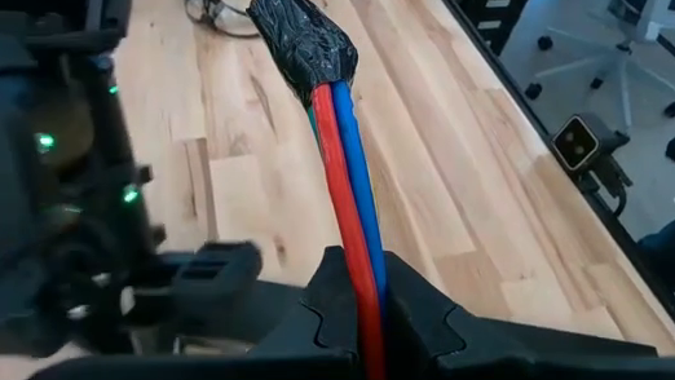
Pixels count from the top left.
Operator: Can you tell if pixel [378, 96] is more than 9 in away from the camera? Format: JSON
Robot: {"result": true}
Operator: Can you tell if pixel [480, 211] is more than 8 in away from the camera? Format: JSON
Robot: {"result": true}
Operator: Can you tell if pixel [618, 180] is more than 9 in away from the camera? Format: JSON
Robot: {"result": true}
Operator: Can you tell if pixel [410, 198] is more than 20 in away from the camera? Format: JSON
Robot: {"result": false}
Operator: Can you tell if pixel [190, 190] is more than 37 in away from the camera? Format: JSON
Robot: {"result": false}
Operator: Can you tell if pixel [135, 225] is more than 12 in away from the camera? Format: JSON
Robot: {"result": false}
